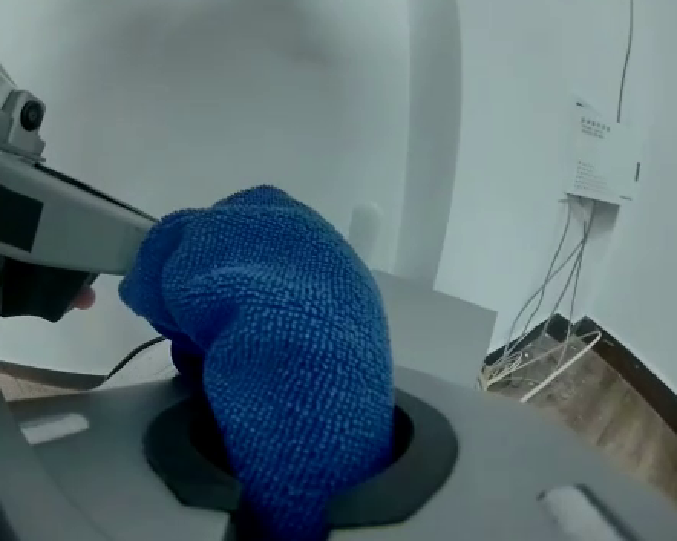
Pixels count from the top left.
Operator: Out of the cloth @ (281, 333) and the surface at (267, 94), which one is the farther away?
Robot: The surface at (267, 94) is further away.
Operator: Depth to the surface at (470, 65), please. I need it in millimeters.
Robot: 204 mm.
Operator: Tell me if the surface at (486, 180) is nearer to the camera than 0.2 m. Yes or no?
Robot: No
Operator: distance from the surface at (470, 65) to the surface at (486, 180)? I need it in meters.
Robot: Just about 0.155 m.
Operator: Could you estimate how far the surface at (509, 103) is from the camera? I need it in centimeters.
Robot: 24.2 cm from the camera.
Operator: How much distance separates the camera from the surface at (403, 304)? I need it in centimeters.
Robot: I'd say 26.0 cm.
